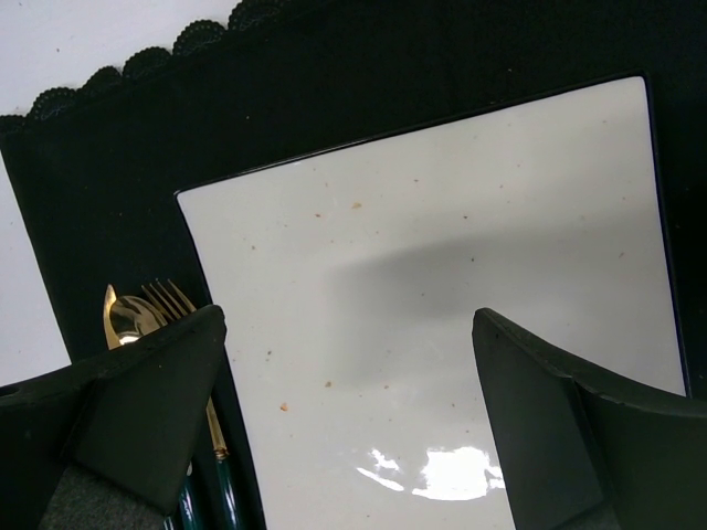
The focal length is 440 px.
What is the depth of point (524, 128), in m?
0.181
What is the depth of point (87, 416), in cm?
7.7
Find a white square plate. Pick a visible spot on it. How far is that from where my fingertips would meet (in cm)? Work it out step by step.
Where the fingertips would meet: at (346, 317), depth ≈ 14.9 cm
White square plate: at (351, 260), depth ≈ 21.1 cm
Forward = object depth − fingertip depth = 21.1 − 14.9 = 6.2 cm
Right of the fingertips ≈ 0.0 cm
Down from the fingertips ≈ -2.0 cm
Distance = √(forward² + right² + down²) = √(6.2² + 0.0² + (-2.0)²) = 6.5 cm
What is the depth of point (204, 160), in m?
0.231
